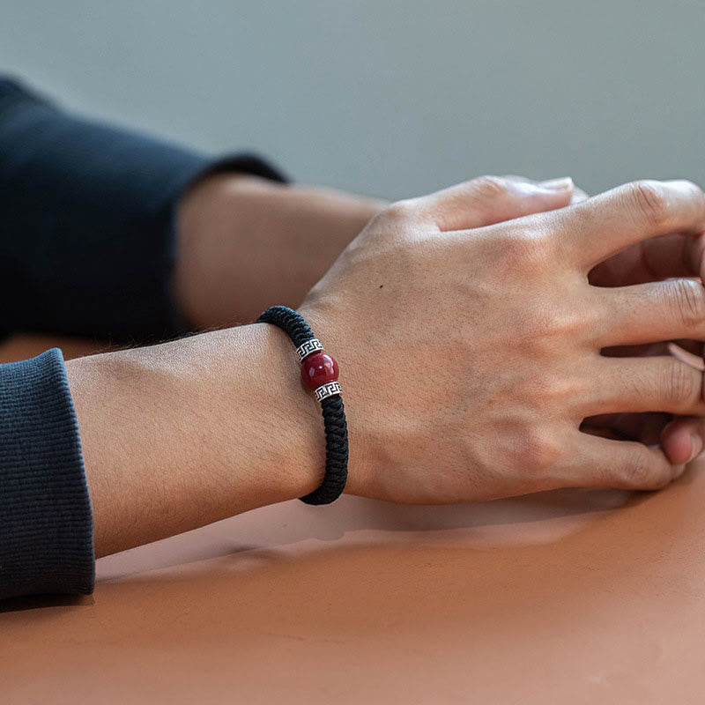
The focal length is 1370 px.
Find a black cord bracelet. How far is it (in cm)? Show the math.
Position in the image: (324, 394)
Edge pixels: (294, 311), (340, 494)
Apparent size = √((340 − 294)² + (494 − 311)²) = 189 px
Real size ≈ 6.3 cm
Distance = focal length × real size / apparent size = 1370 × 6.3 / 189 = 45.7 cm
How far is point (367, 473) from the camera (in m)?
0.466
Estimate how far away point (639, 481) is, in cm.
48.3
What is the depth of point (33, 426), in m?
0.429
